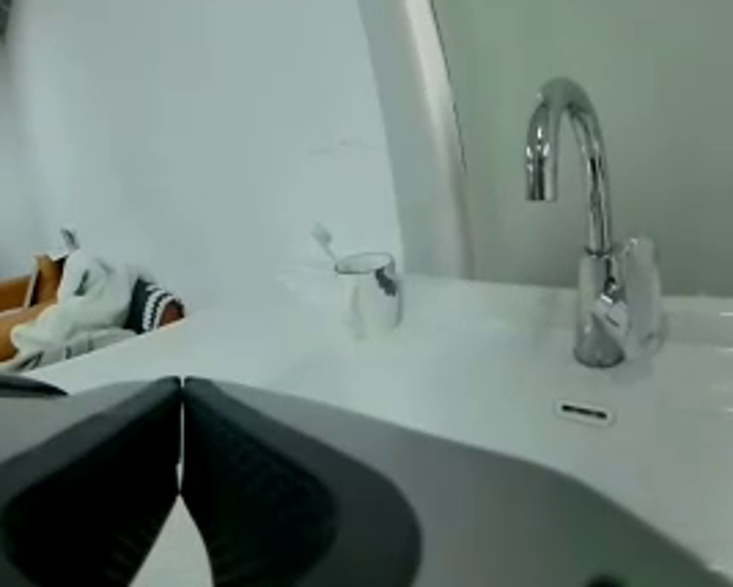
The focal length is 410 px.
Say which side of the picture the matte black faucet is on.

The faucet is on the right side, but it is shiny chrome rather than matte black.

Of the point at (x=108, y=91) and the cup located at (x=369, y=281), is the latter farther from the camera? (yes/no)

no

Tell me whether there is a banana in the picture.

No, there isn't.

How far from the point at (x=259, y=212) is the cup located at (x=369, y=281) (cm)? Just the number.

35.3

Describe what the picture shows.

A dark gripper is in front of a white bathroom sink with a curved chrome faucet, a cup holding a toothbrush, and a pile of cloth items off to the left.

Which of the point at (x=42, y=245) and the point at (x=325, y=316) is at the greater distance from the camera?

point at (x=42, y=245)

